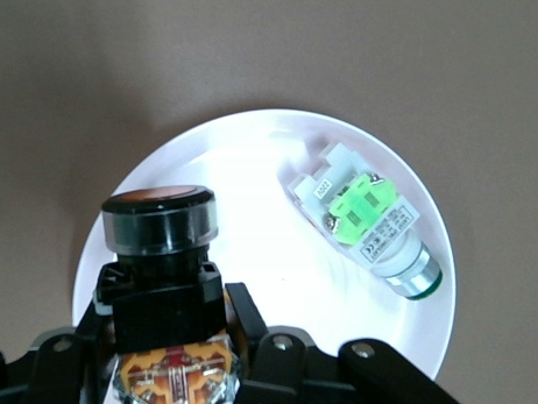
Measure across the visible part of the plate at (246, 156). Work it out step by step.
Real size ≈ 16.4 cm
Edges: (200, 125), (449, 341)
Size in pixels = √((449 − 200)² + (341 − 125)²) = 330 px
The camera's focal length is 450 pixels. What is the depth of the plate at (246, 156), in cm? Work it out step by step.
Distance = focal length × real size ÷ size in pixels = 450 × 16.4 ÷ 330 = 22.4 cm
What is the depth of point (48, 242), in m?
0.213
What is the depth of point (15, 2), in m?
0.205
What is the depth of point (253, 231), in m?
0.224
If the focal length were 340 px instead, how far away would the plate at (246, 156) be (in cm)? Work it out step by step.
Distance = focal length × real size ÷ size in pixels = 340 × 16.4 ÷ 330 = 16.9 cm
